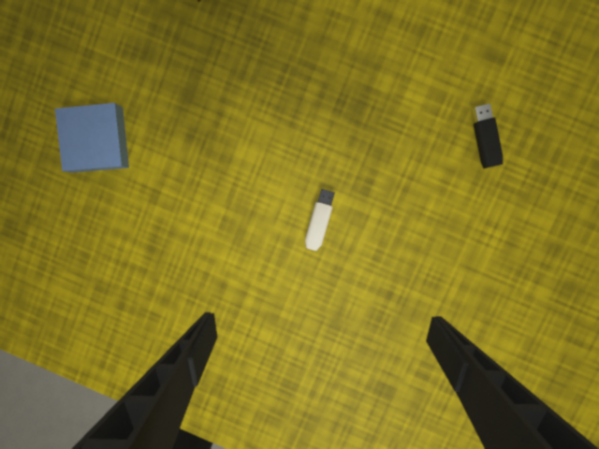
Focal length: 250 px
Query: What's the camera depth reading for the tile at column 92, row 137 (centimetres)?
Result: 21.7
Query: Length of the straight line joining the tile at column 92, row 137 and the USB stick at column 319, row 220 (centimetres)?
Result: 20.9
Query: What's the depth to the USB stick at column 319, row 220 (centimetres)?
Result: 21.3
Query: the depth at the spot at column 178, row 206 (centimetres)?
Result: 22.7
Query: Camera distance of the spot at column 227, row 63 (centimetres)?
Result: 21.8
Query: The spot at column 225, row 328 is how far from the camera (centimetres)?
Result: 23.0
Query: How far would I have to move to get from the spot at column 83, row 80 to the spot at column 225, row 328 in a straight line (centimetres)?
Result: 25.7
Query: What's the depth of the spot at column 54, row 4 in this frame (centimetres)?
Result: 22.2
